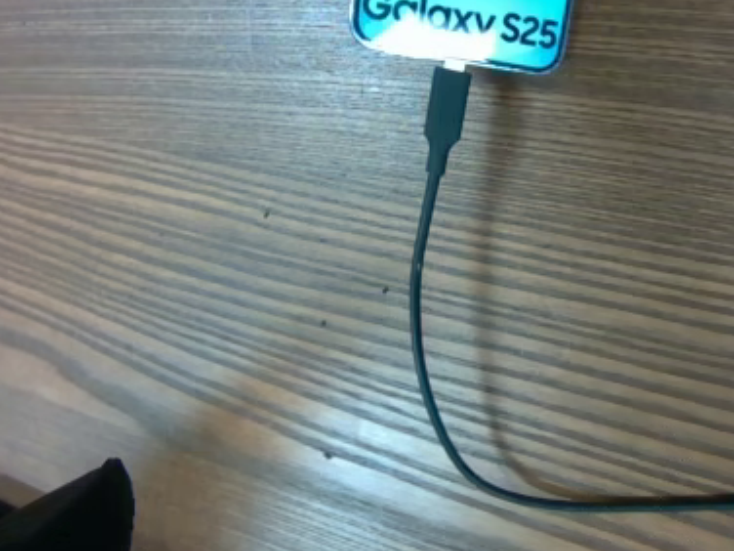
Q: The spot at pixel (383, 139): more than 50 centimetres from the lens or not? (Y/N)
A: N
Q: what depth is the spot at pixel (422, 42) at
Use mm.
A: Depth: 198 millimetres.
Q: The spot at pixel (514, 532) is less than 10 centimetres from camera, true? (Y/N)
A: N
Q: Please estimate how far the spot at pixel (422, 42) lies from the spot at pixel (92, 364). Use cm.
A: It comes to 25.7 centimetres.
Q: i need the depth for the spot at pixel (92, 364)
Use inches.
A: Estimated at 14.0 inches.
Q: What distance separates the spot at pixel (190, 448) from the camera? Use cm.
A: Looks like 33.3 centimetres.
